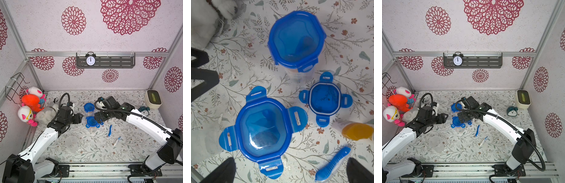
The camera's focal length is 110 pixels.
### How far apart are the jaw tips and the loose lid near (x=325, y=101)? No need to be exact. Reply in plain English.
23 centimeters, roughly.

